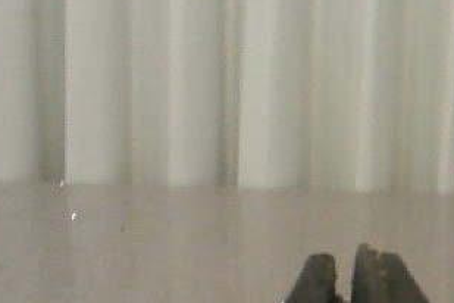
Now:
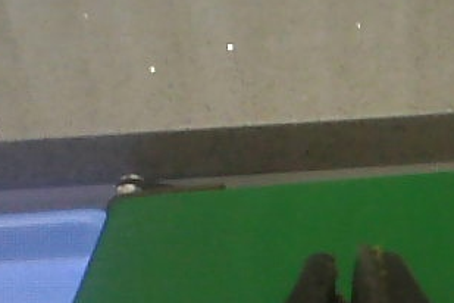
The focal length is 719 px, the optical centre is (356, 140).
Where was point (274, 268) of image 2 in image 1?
out of view
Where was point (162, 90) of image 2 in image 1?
out of view
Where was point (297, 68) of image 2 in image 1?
out of view
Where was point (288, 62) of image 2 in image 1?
out of view
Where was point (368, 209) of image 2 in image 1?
out of view
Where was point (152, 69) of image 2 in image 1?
out of view
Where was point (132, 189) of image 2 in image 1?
out of view
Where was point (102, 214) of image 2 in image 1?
out of view
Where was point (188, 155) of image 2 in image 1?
out of view
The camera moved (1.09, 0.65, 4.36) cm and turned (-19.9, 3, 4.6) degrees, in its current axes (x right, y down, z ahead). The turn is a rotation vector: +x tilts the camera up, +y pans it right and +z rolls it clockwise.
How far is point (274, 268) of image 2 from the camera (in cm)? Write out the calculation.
Same point in image 1: out of view, so can't triangulate
Depth by eye ≈ 42.0 cm
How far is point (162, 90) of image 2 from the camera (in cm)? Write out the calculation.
Same point in image 1: out of view, so can't triangulate
Depth by eye ≈ 58.8 cm
